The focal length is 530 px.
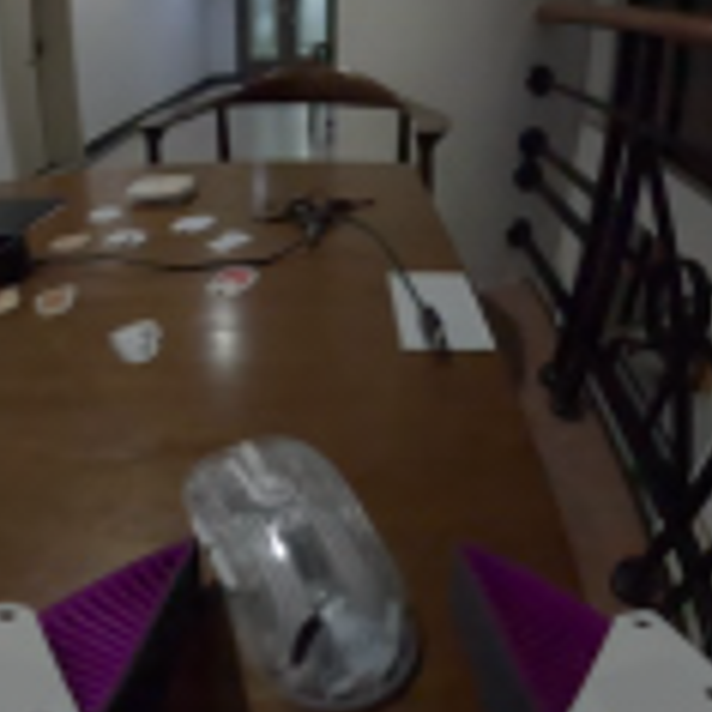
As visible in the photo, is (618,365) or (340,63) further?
(340,63)

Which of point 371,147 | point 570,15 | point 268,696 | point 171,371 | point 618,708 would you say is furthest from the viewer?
point 371,147

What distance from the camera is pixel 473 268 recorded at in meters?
1.643

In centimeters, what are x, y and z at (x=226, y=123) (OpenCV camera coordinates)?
(-32.8, -60.1, 124.2)

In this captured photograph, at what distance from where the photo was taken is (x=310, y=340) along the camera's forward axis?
33.1cm

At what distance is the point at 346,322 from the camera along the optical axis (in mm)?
350

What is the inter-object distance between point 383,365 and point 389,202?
288mm

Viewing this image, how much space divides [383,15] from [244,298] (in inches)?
53.66

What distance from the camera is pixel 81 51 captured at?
2989mm

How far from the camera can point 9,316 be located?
34.1cm

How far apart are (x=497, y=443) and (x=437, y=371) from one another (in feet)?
0.213

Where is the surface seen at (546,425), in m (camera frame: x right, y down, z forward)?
(0.474, 0.170, 1.248)

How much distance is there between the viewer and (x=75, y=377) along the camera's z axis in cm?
28.9

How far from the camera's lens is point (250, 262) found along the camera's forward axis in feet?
1.371

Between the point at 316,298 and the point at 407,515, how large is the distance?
0.631 ft

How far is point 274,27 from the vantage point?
224.93 inches

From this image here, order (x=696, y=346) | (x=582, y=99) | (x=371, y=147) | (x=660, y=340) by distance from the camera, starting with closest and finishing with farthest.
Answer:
1. (x=696, y=346)
2. (x=660, y=340)
3. (x=582, y=99)
4. (x=371, y=147)

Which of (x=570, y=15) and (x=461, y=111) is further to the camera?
(x=461, y=111)

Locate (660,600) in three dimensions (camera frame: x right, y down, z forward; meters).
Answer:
(0.566, 0.442, 0.768)

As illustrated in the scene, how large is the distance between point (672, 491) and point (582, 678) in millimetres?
867

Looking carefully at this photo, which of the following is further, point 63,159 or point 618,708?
point 63,159

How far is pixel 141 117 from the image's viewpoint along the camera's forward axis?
4.360 meters

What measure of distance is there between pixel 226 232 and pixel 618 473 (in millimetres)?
1052
